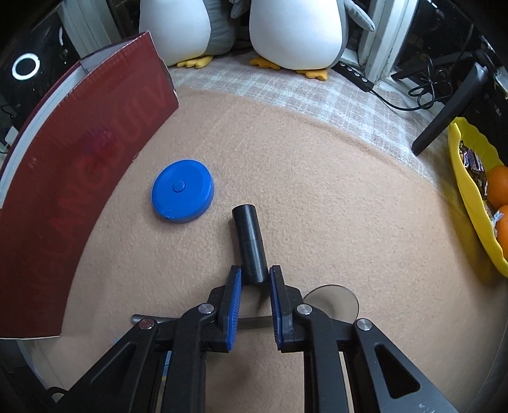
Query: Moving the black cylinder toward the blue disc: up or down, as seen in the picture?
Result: up
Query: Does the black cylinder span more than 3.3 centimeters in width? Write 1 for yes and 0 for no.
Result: 0
